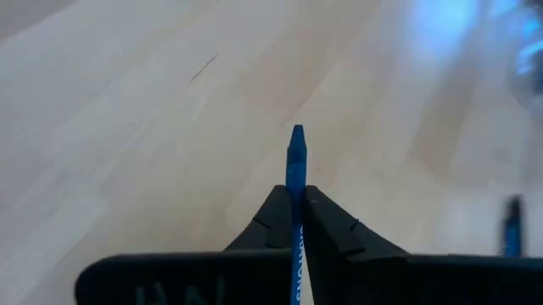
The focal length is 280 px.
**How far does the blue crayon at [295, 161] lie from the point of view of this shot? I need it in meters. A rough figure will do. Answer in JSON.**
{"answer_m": 0.11}

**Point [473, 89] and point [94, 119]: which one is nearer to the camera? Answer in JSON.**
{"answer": "point [94, 119]"}

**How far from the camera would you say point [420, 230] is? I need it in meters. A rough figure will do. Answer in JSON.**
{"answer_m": 0.22}

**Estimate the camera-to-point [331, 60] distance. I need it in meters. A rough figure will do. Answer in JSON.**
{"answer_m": 0.22}

